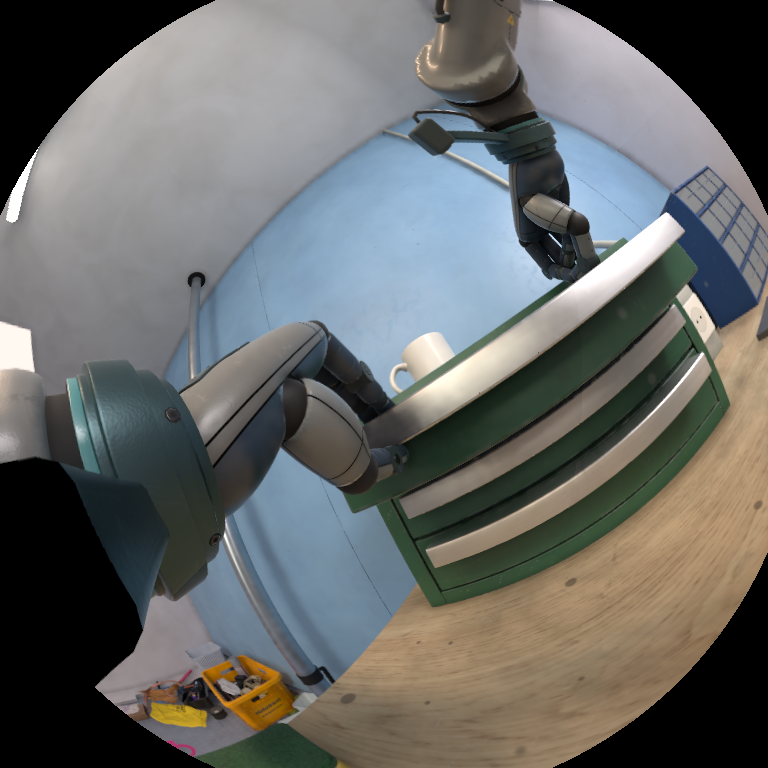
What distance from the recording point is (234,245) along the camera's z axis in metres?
1.12

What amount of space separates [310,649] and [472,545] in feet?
3.66

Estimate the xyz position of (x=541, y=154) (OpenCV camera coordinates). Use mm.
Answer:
(120, -175, 108)

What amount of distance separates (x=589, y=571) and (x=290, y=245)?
128.1cm

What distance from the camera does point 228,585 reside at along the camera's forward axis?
0.87 metres

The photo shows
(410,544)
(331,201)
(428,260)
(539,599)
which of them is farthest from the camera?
(331,201)

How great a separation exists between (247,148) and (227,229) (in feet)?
1.54

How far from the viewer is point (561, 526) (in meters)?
0.18

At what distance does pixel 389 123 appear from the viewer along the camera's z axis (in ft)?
2.71

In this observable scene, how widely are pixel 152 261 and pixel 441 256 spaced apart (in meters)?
1.50

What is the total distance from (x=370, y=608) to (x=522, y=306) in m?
0.93

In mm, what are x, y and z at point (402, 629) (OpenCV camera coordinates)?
(21, 283, 193)

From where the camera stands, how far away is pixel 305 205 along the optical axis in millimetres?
978

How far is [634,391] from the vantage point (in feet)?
0.55

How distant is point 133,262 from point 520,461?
1763 millimetres

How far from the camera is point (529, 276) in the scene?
508 mm

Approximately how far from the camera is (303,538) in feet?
2.24

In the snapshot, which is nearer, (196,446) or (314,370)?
(196,446)

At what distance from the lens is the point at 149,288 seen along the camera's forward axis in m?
0.97

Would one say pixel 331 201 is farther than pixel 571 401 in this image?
Yes

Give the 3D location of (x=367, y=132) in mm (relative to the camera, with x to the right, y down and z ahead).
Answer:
(-86, -1312, 849)

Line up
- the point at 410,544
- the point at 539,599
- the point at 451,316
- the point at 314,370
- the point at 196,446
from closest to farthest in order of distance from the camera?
the point at 196,446, the point at 314,370, the point at 539,599, the point at 410,544, the point at 451,316

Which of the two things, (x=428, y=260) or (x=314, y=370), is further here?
(x=428, y=260)
